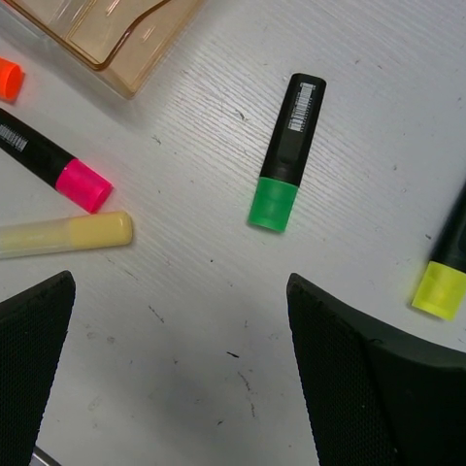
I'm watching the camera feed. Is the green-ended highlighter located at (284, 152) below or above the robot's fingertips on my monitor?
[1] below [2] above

[2]

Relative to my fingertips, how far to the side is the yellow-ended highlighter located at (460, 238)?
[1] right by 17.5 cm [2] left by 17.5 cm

[1]

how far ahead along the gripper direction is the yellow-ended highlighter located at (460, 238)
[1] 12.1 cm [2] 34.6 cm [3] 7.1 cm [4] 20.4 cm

[3]

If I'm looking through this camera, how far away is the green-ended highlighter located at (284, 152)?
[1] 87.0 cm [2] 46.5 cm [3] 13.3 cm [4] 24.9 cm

[4]

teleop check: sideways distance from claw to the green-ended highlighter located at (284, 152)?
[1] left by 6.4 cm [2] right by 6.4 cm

[2]

